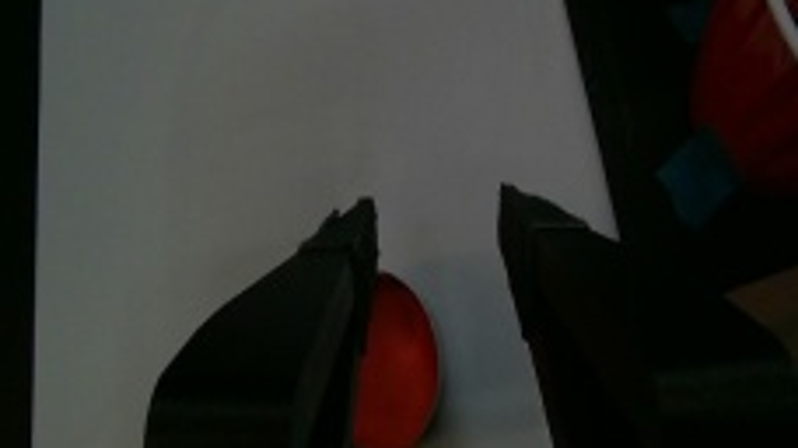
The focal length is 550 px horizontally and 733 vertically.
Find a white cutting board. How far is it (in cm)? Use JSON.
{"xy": [260, 29], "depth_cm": 26.1}
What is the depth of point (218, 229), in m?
0.24
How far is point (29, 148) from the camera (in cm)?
27.0
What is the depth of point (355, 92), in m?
0.25
